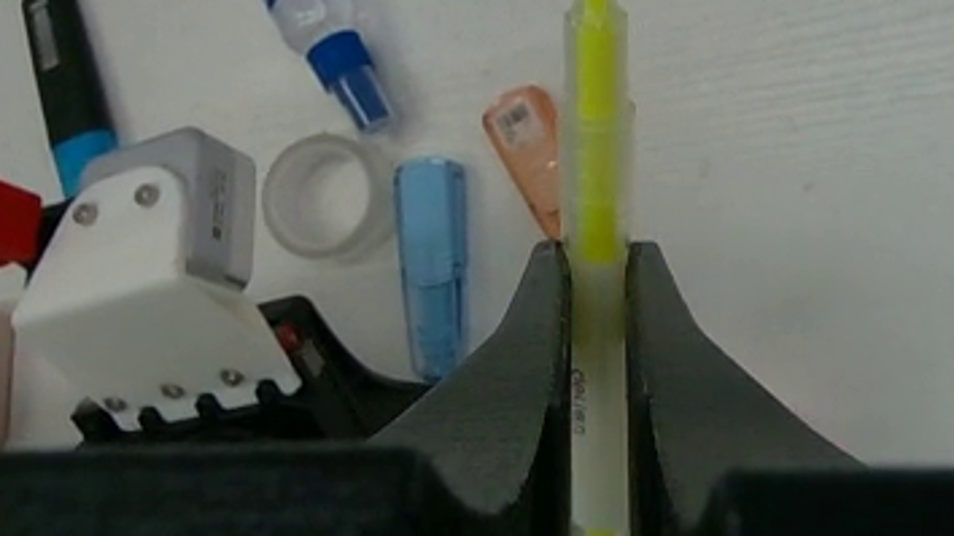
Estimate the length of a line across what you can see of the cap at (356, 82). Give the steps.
True span ≈ 4.1 cm
Opposite edges: (327, 38), (385, 126)
Span in the image = √((385 − 327)² + (126 − 38)²) = 105 px
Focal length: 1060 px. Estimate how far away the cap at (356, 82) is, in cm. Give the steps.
Distance = focal length × true span ÷ span in the image = 1060 × 4.1 ÷ 105 = 41.4 cm
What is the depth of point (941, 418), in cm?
37.1
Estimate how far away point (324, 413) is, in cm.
29.0
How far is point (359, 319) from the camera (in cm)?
42.3
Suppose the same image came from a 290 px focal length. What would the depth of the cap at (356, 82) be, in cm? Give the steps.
Distance = focal length × true span ÷ span in the image = 290 × 4.1 ÷ 105 = 11.3 cm
